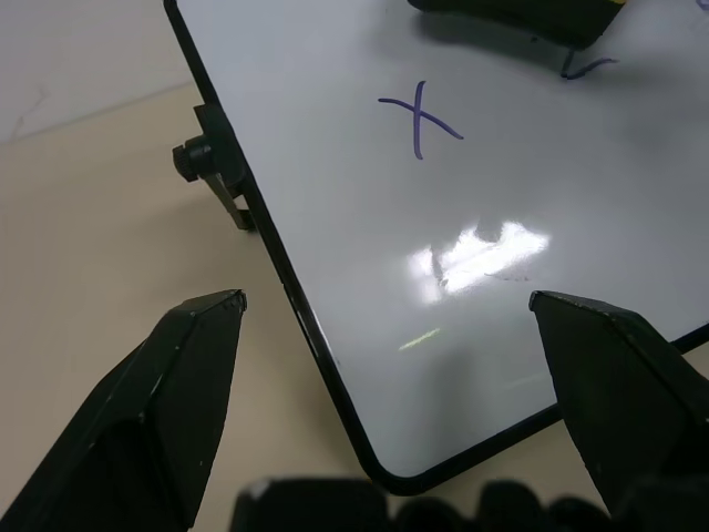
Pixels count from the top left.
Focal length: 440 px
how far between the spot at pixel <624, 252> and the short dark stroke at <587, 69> It's about 0.072 metres.
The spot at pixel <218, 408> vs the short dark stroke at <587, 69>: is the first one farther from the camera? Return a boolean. false
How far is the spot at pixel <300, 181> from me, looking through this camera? Estimated at 0.144 metres.
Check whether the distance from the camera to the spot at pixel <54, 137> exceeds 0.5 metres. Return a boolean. false
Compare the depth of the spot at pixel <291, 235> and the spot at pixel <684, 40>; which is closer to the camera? The spot at pixel <291, 235>, I think.
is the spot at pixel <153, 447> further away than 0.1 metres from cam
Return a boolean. false
